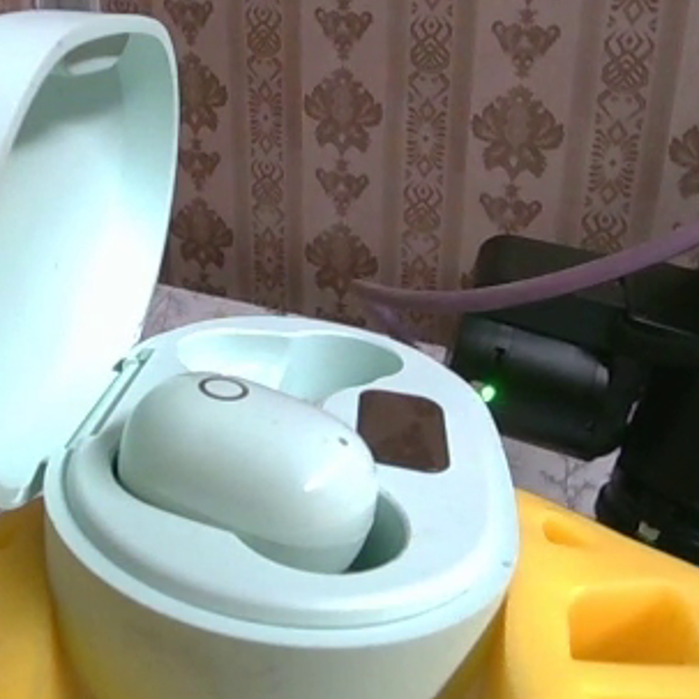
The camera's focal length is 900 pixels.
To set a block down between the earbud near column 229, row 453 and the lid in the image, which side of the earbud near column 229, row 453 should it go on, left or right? Left
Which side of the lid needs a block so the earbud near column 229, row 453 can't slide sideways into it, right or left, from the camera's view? Right
